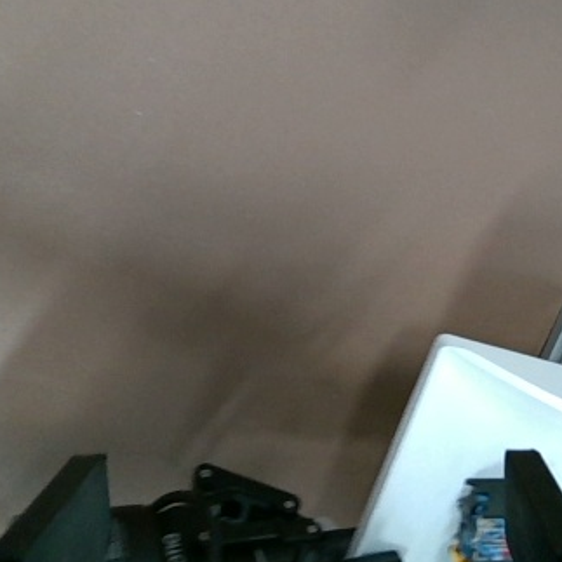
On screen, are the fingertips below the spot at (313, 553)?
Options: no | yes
no
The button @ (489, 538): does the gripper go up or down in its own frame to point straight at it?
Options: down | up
down
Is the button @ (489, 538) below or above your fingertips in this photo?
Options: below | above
below
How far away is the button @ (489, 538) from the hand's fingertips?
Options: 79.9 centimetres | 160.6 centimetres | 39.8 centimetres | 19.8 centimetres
19.8 centimetres
